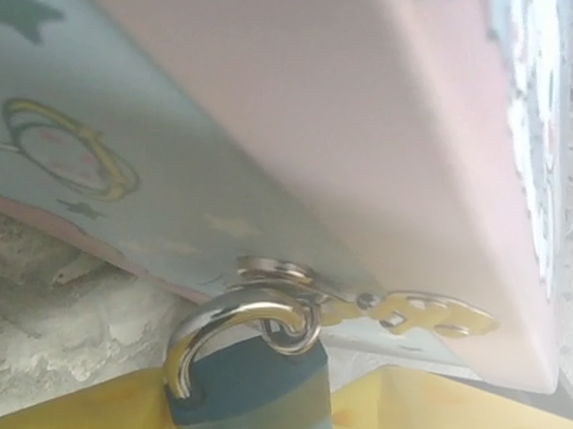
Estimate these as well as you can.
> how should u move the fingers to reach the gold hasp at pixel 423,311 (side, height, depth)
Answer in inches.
right: 0.8, then up: 0.8, then back: 0.1
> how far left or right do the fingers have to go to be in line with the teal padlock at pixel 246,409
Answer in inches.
left: 0.2
